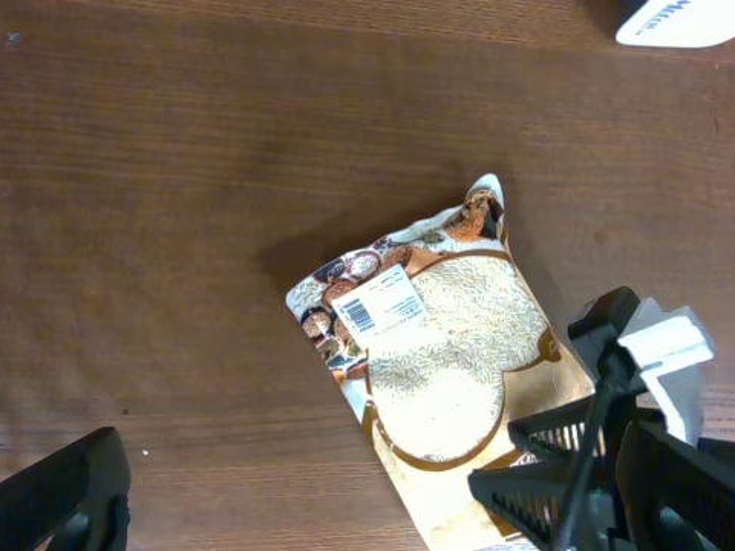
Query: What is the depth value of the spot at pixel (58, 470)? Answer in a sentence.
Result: The spot at pixel (58, 470) appears at a camera distance of 3.0 inches.
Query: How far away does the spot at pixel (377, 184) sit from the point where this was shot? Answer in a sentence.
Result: The depth at the spot at pixel (377, 184) is 12.8 inches.
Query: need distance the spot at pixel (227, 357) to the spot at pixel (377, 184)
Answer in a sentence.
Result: The distance of the spot at pixel (227, 357) from the spot at pixel (377, 184) is about 5.8 inches.
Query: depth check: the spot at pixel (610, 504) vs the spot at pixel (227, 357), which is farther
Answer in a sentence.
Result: From the camera's viewpoint, the farther of the spot at pixel (610, 504) and the spot at pixel (227, 357) is the spot at pixel (227, 357).
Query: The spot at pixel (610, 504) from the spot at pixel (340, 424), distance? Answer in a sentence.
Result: The actual distance between the spot at pixel (610, 504) and the spot at pixel (340, 424) is close to 6.8 inches.
